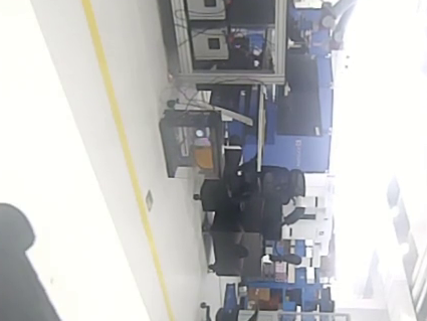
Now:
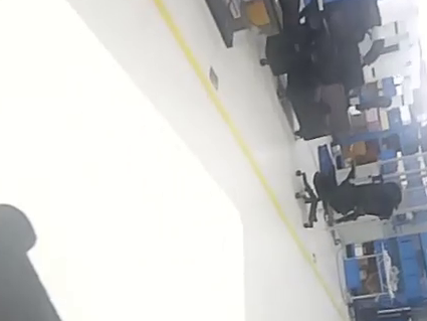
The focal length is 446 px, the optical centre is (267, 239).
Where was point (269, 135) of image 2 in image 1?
[185, 262]
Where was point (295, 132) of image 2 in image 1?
[210, 265]
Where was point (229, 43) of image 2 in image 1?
[171, 174]
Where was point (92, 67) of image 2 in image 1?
[82, 194]
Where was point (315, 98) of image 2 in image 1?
[236, 240]
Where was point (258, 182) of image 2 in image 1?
[164, 305]
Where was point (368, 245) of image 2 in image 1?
out of view
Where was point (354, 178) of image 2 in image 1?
out of view
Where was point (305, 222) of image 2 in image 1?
out of view
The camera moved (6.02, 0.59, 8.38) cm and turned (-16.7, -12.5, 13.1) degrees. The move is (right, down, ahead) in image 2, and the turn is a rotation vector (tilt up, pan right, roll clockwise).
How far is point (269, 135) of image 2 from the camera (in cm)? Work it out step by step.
In image 1: (185, 262)
Lens distortion: small
Without the rotation = (185, 262) rotated by (16.7, 12.5, -13.1) degrees = (275, 138)
Parallax in x = 275 - 269 = 6 px, too small to triangulate
Depth by eye ≈ 402.7 cm
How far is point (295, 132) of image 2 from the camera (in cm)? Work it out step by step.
In image 1: (210, 265)
Lens distortion: small
Without the rotation = (210, 265) rotated by (16.7, 12.5, -13.1) degrees = (300, 135)
Parallax in x = 300 - 295 = 5 px, too small to triangulate
Depth by eye ≈ 495.1 cm
